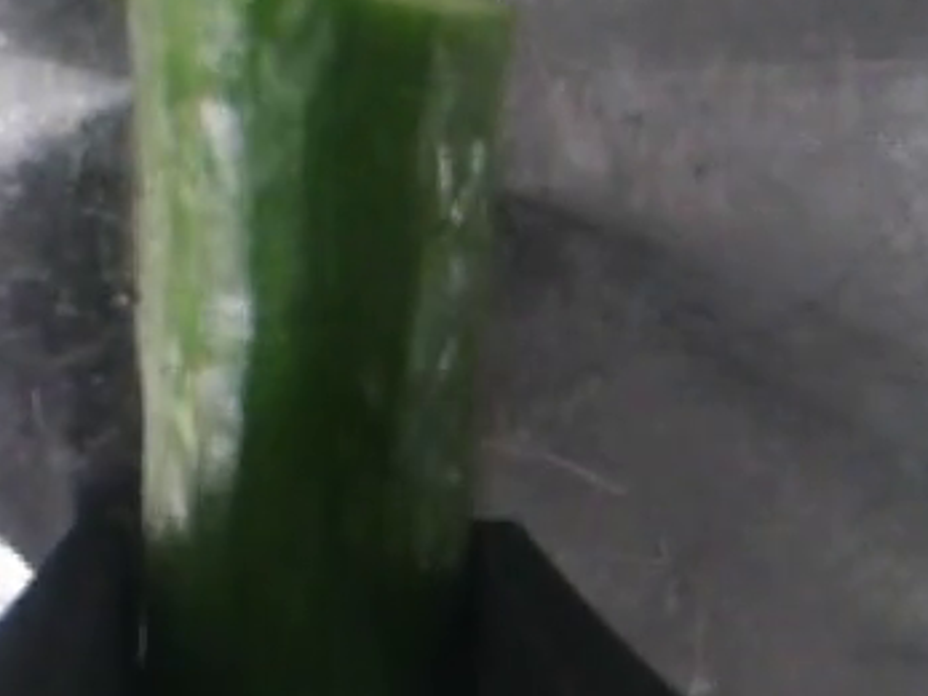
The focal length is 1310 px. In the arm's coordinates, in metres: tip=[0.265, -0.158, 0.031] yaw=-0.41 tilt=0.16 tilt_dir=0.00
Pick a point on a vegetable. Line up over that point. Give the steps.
Vegetable: at (319, 70)
Spot straight below the gripper: (299, 619)
Offset right in the image ≈ -0.002 m
Offset up in the image ≈ 0.053 m
Image right, in the arm's axes = (cos(yaw), sin(yaw)) = (cos(-0.41), sin(-0.41)) = (0.917, -0.399)
Image up, in the arm's axes = (-sin(yaw), cos(yaw)) = (0.399, 0.917)
Move = offset right * image right + offset up * image up = -0.002 * (0.917, -0.399) + 0.053 * (0.399, 0.917) = (0.019, 0.049) m
Target = tip + move = (0.265, -0.158) + (0.019, 0.049) = (0.284, -0.109) m
Length of the move = sqrt(0.019^2 + 0.049^2) = 0.053 m
Lined up to begin with (within 0.02 m)? 0.053 >= 0.02, so no
